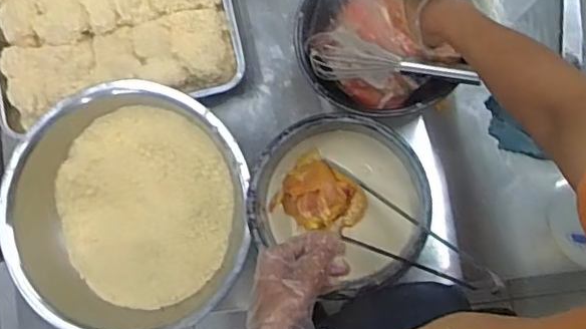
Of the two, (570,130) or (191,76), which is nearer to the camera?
(570,130)

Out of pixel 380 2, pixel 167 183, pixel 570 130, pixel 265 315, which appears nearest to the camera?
pixel 570 130

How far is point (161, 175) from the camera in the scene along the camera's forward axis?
2.779 feet

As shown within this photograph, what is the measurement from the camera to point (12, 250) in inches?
31.42

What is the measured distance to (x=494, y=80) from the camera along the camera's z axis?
0.55 m

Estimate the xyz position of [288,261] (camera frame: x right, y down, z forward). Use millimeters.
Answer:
(-5, 109, 650)

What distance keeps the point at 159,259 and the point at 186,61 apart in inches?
11.28

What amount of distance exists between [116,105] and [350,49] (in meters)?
0.34

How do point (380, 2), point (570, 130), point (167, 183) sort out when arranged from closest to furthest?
point (570, 130)
point (380, 2)
point (167, 183)

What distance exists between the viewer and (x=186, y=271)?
840 mm

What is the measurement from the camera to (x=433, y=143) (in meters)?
0.85

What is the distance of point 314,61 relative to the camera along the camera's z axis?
0.82 m

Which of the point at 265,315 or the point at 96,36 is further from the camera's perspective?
the point at 96,36

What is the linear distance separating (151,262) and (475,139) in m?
0.51

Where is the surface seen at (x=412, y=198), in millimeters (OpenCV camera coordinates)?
(171, 48, 819)

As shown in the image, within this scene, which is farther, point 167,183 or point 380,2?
point 167,183

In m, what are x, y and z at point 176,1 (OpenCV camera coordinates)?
(-0.168, -0.234, 0.829)

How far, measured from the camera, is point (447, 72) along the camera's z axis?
0.71 meters

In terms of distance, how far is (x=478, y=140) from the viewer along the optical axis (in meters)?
0.84

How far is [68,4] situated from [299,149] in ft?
1.33

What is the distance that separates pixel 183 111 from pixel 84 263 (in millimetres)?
278

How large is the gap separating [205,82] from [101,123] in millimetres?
163

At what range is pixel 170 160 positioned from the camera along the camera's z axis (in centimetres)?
84.1
